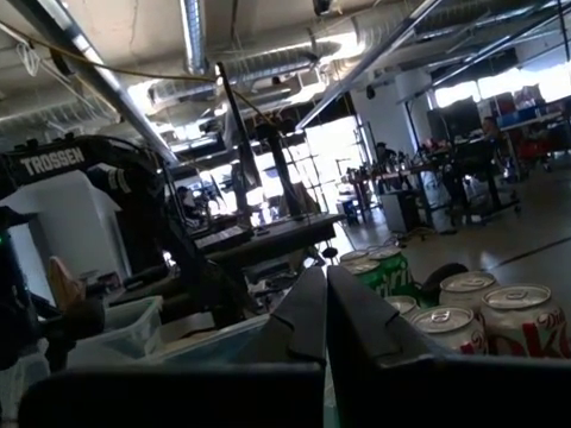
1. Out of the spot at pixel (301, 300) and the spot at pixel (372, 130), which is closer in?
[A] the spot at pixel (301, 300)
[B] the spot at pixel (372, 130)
A
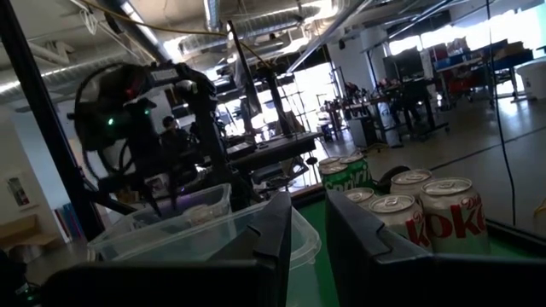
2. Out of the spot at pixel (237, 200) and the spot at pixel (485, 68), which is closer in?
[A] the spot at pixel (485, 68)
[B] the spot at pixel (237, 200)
B
